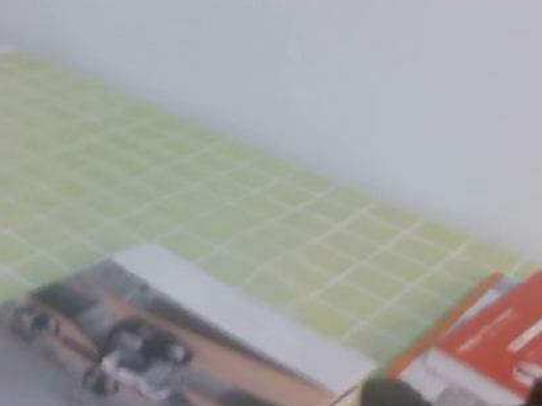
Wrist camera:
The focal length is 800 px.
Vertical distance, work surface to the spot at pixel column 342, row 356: 2.9cm
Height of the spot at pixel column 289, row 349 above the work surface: 2.8cm
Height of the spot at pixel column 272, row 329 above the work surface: 2.8cm
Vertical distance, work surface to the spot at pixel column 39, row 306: 3.0cm
